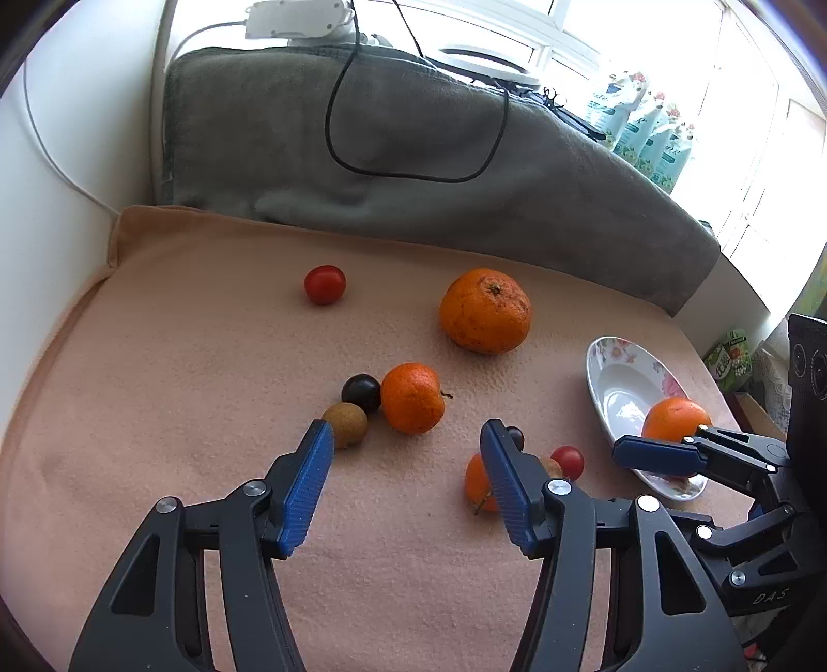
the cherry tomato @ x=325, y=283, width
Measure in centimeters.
3.2 centimeters
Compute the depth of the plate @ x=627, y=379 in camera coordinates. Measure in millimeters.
264 millimeters
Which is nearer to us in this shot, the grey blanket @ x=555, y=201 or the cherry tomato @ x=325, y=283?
the cherry tomato
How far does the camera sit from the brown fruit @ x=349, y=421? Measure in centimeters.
16.4 centimeters
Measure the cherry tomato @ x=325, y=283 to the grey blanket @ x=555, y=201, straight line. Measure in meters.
0.248 meters
